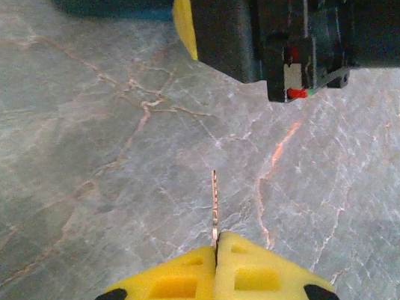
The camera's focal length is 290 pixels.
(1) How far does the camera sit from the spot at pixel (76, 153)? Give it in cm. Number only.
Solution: 15.0
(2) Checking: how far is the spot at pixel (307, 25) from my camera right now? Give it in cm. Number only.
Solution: 8.9
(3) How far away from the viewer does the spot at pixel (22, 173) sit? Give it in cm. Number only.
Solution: 13.6
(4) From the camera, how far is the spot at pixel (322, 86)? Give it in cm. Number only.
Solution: 11.3
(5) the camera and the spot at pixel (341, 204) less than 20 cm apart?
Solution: no
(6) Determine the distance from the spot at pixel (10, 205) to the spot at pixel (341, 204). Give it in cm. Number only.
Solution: 24.2
